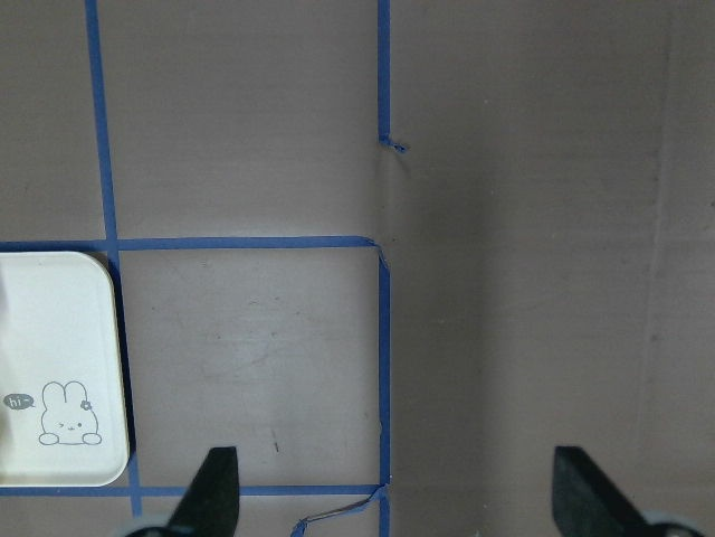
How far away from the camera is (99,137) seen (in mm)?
441

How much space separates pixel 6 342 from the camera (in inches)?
18.57

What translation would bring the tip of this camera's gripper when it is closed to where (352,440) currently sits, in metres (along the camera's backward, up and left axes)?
(-0.328, -0.102, 0.020)

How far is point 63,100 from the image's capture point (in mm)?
436

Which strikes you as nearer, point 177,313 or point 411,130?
point 411,130

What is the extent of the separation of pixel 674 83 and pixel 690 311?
20.0 cm

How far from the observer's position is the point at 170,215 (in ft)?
1.485

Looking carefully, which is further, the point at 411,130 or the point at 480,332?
the point at 480,332

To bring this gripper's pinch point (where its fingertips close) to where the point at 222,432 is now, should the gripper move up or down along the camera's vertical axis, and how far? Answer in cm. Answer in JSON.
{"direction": "down", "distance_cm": 9.5}

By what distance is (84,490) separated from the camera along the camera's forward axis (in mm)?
498

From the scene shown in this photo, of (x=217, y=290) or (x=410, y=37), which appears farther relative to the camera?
(x=217, y=290)

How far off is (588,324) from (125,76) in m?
0.455

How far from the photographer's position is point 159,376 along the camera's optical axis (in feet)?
1.569

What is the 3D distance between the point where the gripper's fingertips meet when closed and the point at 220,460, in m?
0.056

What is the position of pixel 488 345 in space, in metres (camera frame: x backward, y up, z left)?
(-0.472, -0.068, -0.117)

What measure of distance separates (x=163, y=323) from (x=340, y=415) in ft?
0.598

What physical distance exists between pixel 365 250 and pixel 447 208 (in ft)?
0.261

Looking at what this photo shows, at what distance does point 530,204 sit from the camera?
44.9 cm

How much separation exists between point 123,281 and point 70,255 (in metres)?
0.049

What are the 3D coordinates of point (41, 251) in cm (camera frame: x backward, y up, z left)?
(-45.9, 1.7, 28.2)

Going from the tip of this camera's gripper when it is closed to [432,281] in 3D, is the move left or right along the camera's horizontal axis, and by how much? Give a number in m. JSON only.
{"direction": "right", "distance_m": 0.052}

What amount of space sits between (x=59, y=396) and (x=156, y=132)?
261 millimetres

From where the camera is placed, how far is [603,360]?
47.4 cm

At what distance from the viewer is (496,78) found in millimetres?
431

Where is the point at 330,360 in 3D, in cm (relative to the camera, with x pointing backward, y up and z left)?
(-47.5, -8.3, 2.8)
